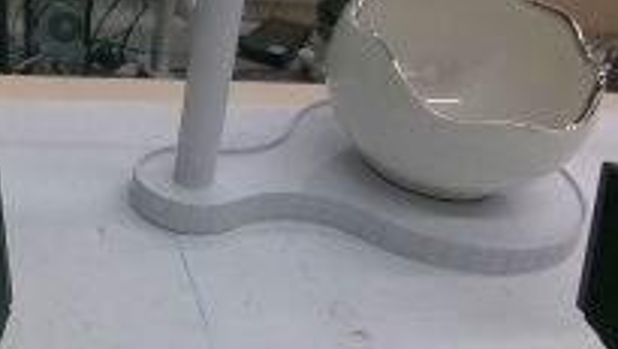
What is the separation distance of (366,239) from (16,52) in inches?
65.18

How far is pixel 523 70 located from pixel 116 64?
70.78 inches

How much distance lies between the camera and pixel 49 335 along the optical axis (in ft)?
0.75

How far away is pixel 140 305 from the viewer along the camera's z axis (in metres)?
0.25

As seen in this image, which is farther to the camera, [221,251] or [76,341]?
[221,251]

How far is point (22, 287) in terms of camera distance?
245 mm

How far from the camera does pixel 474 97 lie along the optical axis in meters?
0.39

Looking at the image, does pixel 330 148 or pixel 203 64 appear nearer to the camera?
pixel 203 64

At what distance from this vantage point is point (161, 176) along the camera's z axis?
0.31 m

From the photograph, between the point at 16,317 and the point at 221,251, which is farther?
the point at 221,251

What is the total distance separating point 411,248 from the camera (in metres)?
0.32

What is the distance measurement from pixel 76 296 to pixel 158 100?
0.23m

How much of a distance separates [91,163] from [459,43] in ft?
0.72

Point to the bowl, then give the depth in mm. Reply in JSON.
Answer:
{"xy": [462, 91], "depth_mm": 398}

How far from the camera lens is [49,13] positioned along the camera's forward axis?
5.041ft

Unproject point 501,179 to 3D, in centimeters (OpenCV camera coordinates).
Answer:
(8.9, 0.2, 32.0)

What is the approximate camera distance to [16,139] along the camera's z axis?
33.7 cm

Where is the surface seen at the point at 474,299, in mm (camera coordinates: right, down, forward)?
(73, 56, 304)
